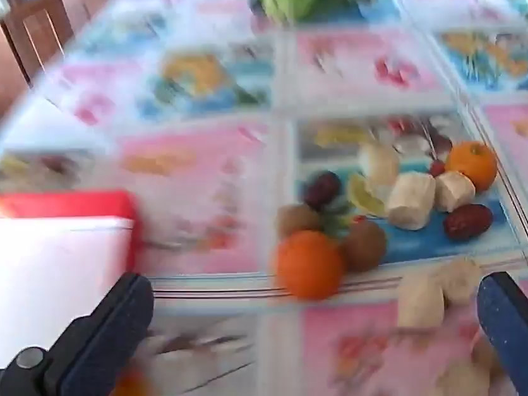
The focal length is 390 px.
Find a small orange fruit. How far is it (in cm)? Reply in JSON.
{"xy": [309, 259], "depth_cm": 17.0}
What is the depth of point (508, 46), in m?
0.359
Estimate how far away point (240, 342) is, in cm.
16.9
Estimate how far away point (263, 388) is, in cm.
15.1
